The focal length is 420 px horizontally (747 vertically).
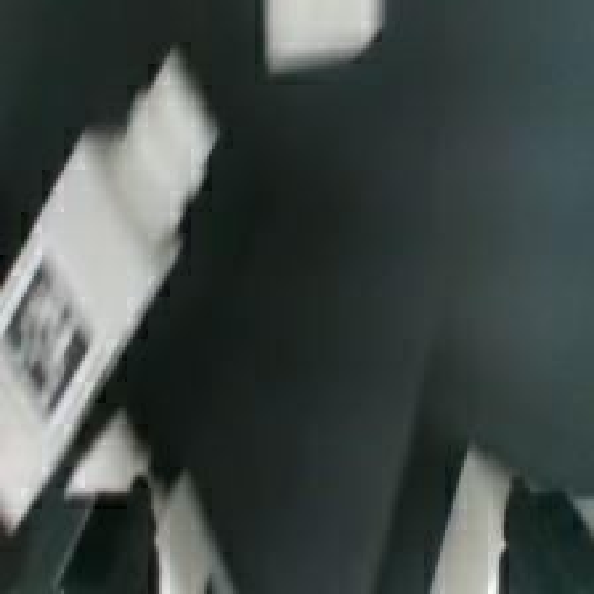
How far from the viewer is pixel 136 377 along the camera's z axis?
0.16 m

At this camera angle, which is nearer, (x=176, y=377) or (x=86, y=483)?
(x=86, y=483)

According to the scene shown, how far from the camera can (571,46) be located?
150 millimetres

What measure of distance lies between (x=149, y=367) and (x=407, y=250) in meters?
0.10

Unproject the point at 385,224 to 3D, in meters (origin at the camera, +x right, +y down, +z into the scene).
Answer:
(0.032, -0.014, 0.156)

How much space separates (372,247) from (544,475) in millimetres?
88

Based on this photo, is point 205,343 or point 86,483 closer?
point 86,483

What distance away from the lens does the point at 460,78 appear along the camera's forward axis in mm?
151

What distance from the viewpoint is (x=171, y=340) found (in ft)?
0.52

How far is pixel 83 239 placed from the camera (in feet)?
0.41

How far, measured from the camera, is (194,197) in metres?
0.15

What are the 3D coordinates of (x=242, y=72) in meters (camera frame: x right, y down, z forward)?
(-0.021, -0.044, 0.148)

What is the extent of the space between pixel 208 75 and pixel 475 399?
122 mm

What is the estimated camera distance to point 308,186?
15.4 centimetres

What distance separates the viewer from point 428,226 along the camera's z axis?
0.16 meters

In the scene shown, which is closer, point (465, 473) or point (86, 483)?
point (86, 483)

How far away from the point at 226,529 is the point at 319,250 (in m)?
0.07

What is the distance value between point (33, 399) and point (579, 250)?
0.19 metres

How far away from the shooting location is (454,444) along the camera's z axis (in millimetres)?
166

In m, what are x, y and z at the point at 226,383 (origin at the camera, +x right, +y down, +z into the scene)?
(-0.029, 0.020, 0.161)

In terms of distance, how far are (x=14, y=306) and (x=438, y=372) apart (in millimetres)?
145
